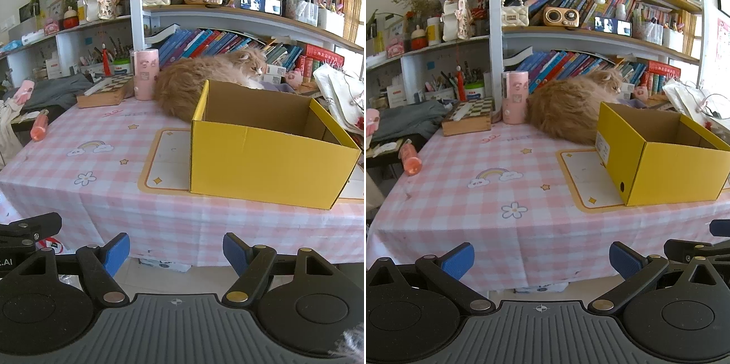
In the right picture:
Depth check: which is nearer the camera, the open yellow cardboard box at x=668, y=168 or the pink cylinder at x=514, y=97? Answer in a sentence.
The open yellow cardboard box is closer.

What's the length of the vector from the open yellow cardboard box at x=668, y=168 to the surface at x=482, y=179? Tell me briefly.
Close to 32.9 cm.

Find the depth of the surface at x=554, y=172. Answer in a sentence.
I'd estimate 41.4 cm.

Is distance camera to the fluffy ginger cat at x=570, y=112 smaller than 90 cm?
Yes

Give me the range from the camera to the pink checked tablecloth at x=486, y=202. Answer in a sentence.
It's about 33.7 cm away.

